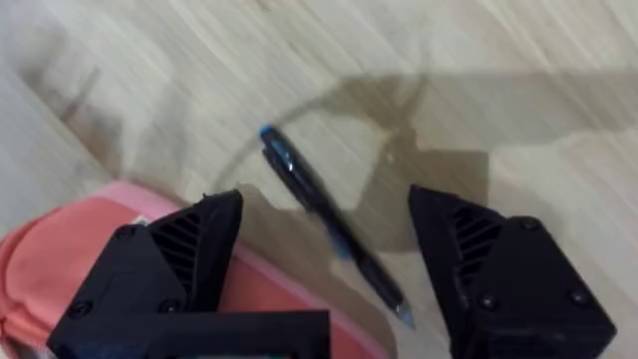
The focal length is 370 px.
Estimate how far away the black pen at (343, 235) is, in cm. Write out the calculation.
Real size ~ 14.8 cm
Edge pixels: (261, 128), (413, 327)
Size in pixels = sqrt((413 - 261)**2 + (327 - 128)**2) = 250 px
Distance from the camera = focal length * real size / size in pixels = 370 * 14.8 / 250 = 21.9 cm
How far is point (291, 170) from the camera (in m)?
0.207
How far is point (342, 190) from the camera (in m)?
0.212
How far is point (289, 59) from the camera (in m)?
0.205
